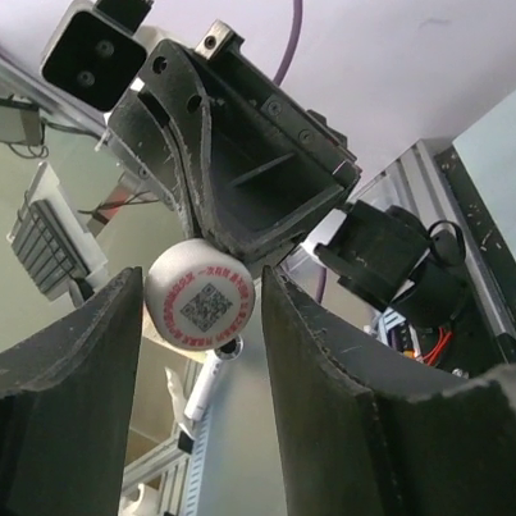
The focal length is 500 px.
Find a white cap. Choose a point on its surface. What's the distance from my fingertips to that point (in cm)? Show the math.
Where the fingertips would meet: pixel (201, 274), depth ≈ 14.9 cm
White cap: pixel (197, 292), depth ≈ 13.2 cm
Forward = object depth − fingertip depth = 13.2 − 14.9 = -1.7 cm
Right of the fingertips ≈ -0.1 cm
Down from the fingertips ≈ 0.3 cm
Total distance = √(forward² + right² + down²) = √((-1.7)² + (-0.1)² + 0.3²) = 1.7 cm
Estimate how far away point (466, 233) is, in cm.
54.4
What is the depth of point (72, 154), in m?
0.791
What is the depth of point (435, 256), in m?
0.494
